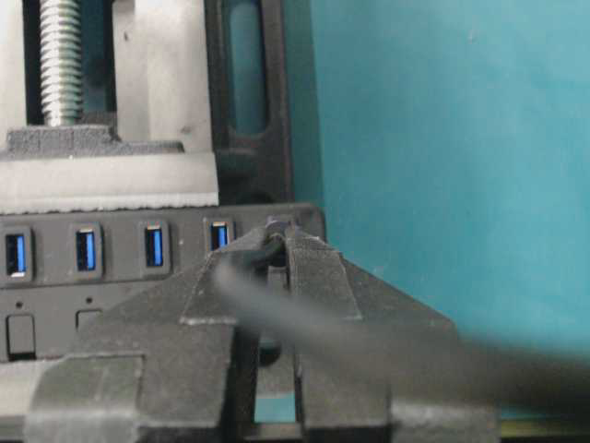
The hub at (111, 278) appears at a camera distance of 186 mm.
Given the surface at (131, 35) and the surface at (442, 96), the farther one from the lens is the surface at (442, 96).
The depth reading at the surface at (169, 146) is 197 mm.
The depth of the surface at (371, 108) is 257 mm.
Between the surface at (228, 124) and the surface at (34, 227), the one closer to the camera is the surface at (34, 227).
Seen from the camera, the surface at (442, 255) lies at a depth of 258 mm.
